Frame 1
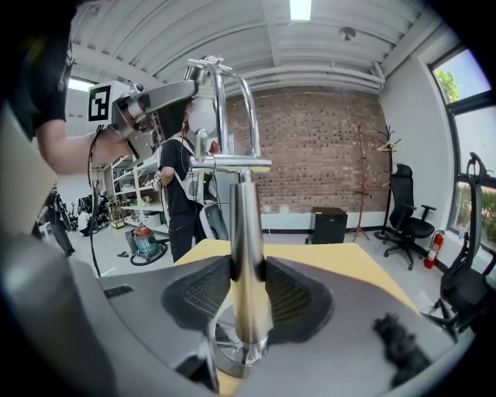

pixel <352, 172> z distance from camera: 4.9 feet
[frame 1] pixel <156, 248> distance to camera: 4.9 feet
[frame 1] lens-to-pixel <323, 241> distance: 4.5 feet
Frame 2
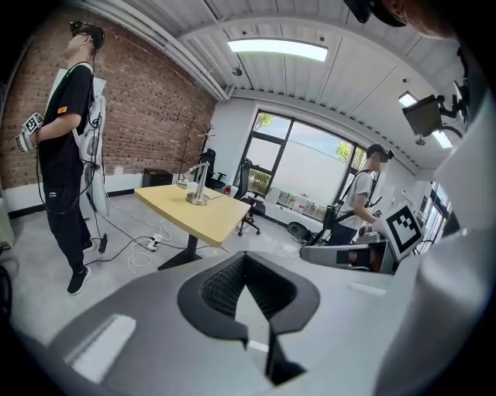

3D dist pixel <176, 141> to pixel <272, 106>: 7.7 feet
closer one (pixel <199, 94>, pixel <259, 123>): pixel <199, 94>
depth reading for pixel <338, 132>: 7.0 feet
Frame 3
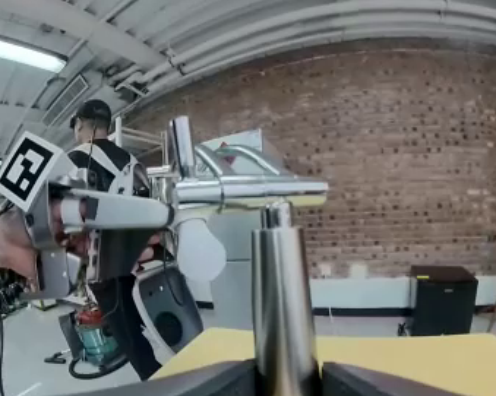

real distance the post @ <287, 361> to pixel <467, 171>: 7.1 feet
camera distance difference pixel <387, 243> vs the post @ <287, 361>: 4.9 feet
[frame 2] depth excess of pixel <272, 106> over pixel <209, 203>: 5.3 feet
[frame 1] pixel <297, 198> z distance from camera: 6.0 feet
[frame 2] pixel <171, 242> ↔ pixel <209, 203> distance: 2.9 feet
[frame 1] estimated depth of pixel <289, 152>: 5.6 feet
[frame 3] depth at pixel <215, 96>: 7.8 feet
